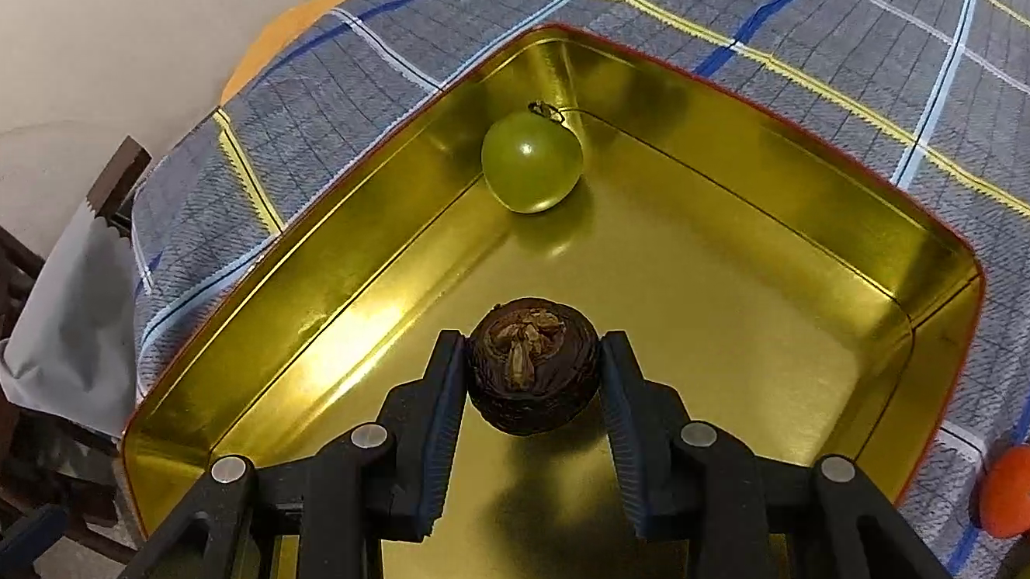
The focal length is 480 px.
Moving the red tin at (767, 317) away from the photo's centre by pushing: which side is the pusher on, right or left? Left.
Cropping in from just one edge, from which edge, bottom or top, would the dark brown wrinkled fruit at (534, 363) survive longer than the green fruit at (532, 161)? Top.
